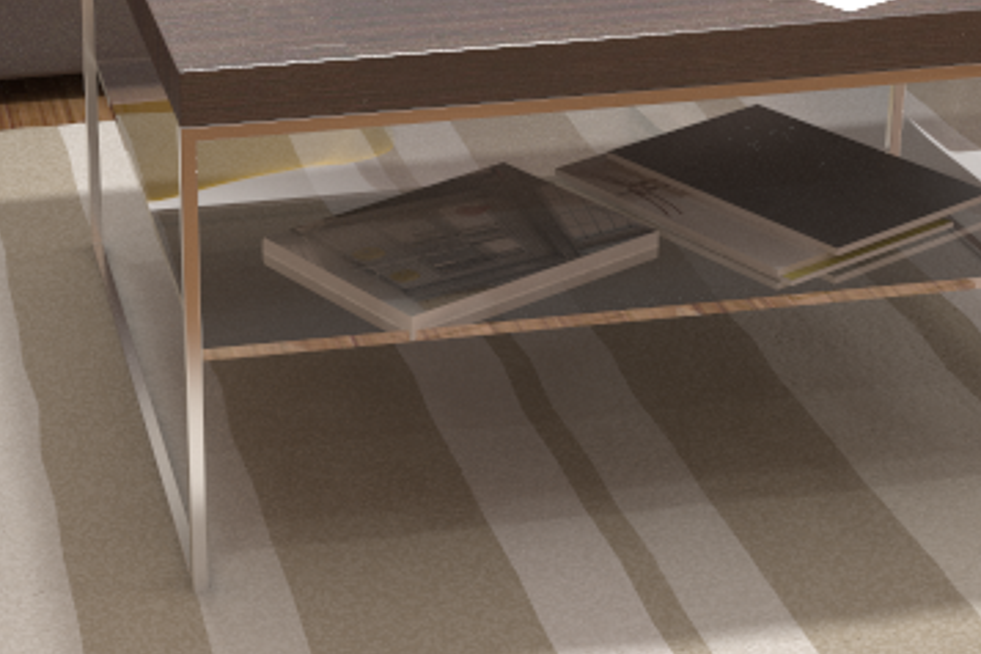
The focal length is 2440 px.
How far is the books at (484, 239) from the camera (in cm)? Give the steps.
Edges: (264, 256), (657, 237)
Real size ~ 41.0 cm
Size in the image = sqrt((657 - 264)**2 + (256 - 237)**2) = 393 px
Depth = focal length * real size / size in the image = 2440 * 41.0 / 393 = 254.6 cm
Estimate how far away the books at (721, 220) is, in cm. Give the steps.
Edges: (556, 168), (912, 237)
Real size ~ 39.1 cm
Size in the image = sqrt((912 - 556)**2 + (237 - 168)**2) = 363 px
Depth = focal length * real size / size in the image = 2440 * 39.1 / 363 = 262.8 cm
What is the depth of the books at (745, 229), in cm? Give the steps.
Edges: (558, 171), (980, 201)
Real size ~ 45.8 cm
Size in the image = sqrt((980 - 558)**2 + (201 - 171)**2) = 423 px
Depth = focal length * real size / size in the image = 2440 * 45.8 / 423 = 264.2 cm
